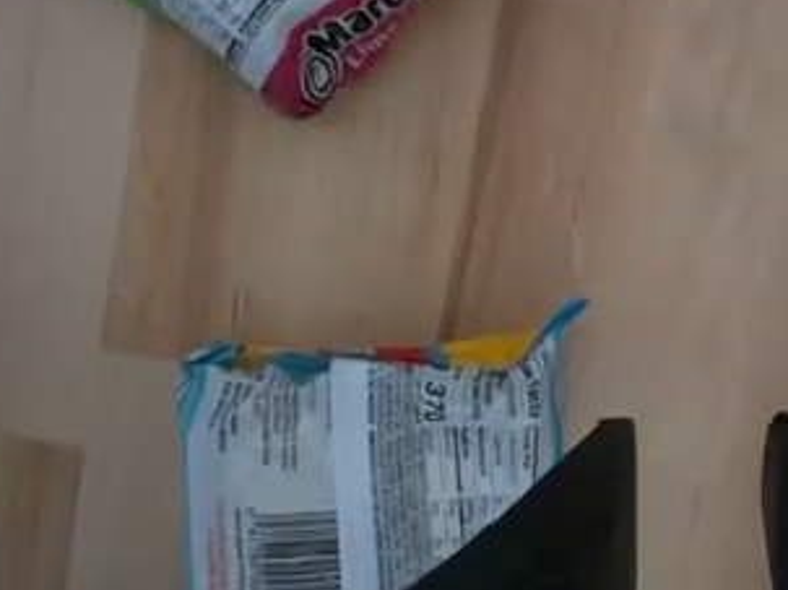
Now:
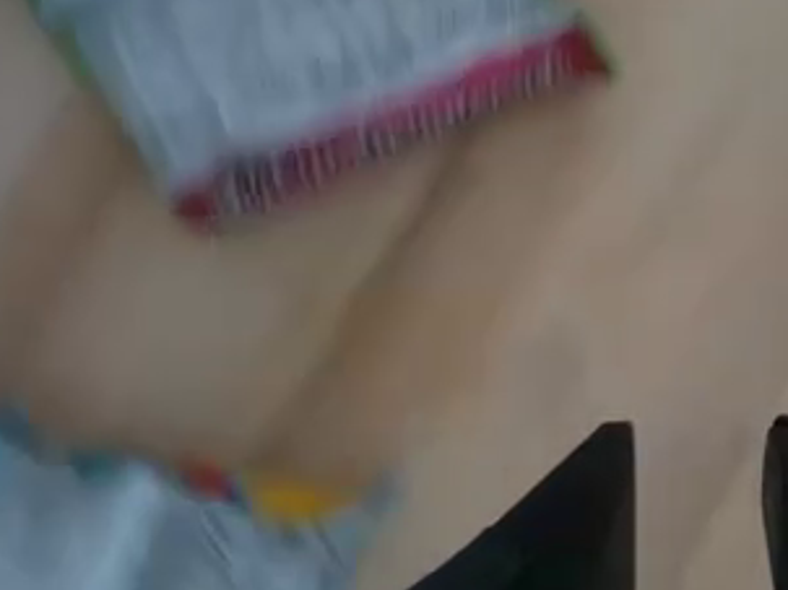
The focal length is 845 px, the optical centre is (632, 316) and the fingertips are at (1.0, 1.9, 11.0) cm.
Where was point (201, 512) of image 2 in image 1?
[410, 381]
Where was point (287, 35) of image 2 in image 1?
out of view
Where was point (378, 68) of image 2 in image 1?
out of view
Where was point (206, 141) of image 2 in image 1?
[271, 17]
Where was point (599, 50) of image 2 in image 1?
out of view
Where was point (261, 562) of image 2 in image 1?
[478, 406]
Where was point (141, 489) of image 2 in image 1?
[351, 377]
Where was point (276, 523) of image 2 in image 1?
[481, 371]
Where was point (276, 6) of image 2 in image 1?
out of view
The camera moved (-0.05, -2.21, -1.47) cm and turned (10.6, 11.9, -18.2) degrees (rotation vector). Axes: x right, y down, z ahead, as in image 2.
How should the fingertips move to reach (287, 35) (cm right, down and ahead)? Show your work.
Same point in image 1: out of view, so can't triangulate
Depth ≈ 21.3 cm
Right of the camera ≈ -8.8 cm
Down from the camera ≈ -7.2 cm
Offset = (right, down, depth) − fingertips = (-8.8, -7.2, 21.3) − (1.0, 1.9, 11.0) = (-9.8, -9.1, 10.3) cm
Is that point where the fingertips would close? no
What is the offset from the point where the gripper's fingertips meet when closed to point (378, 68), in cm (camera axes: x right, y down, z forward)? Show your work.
Same point in image 1: out of view, so can't triangulate
Depth ≈ 22.3 cm
Right of the camera = (x − centre x) × depth / focal length = (378 − 632) × 22.3 / 845 = -6.7 cm
Down from the camera = (y − centre y) × depth / focal length = (68 − 316) × 22.3 / 845 = -6.5 cm
Offset = (right, down, depth) − fingertips = (-6.7, -6.5, 22.3) − (1.0, 1.9, 11.0) = (-7.7, -8.4, 11.3) cm
Is that point where the fingertips would close? no
